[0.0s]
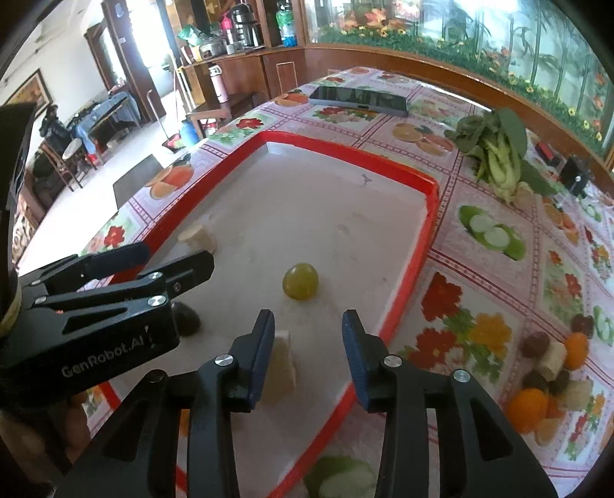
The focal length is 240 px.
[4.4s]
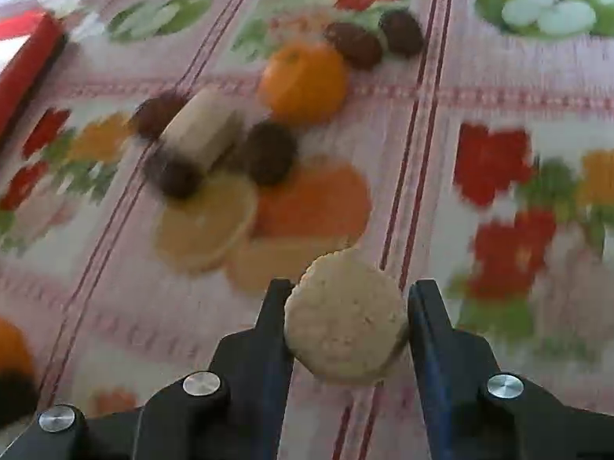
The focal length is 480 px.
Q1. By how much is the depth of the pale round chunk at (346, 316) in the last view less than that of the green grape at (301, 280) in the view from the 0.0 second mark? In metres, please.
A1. 0.052 m

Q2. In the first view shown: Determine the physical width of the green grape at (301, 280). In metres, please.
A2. around 0.024 m

